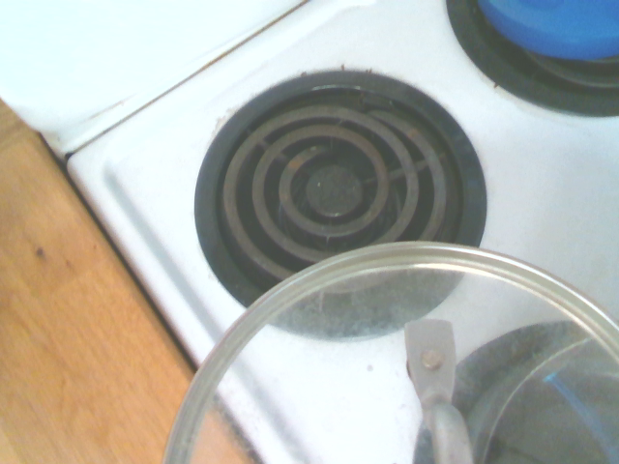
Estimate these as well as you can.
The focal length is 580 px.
point (412, 115) depth value = 15.2 inches
measured distance point (58, 254) to point (220, 185) = 4.2 inches
point-to-point distance point (412, 115)–point (354, 127) = 1.6 inches
camera-to-point (424, 78) distance = 15.5 inches
point (58, 254) distance from viewpoint = 14.1 inches
point (549, 140) distance from viewpoint = 14.9 inches
point (354, 127) depth from viewpoint = 15.0 inches
